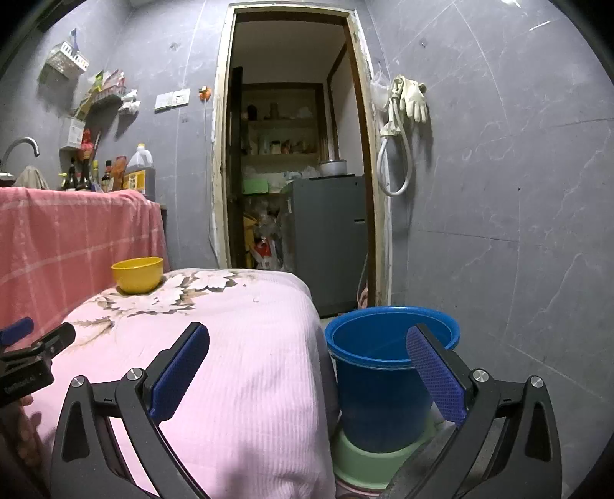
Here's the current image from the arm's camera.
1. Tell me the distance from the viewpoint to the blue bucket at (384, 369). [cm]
30.2 cm
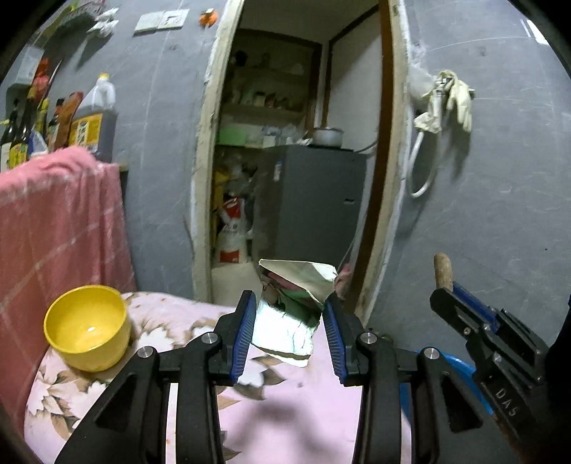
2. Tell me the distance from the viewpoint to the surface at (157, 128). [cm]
47.8 cm
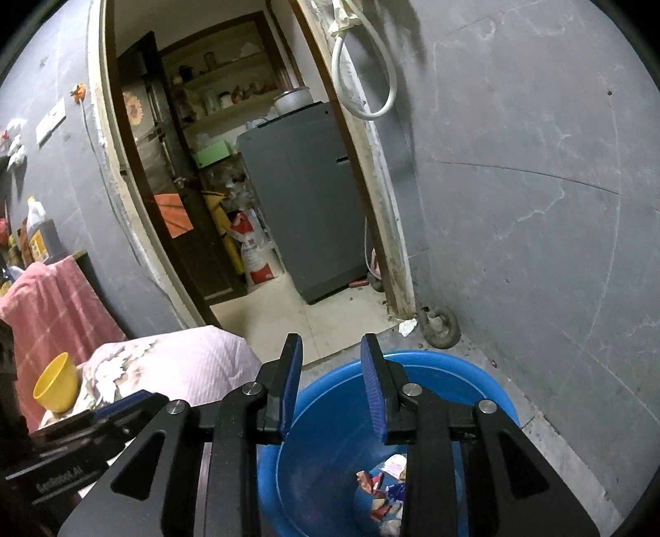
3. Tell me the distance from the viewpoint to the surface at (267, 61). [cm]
138.1 cm
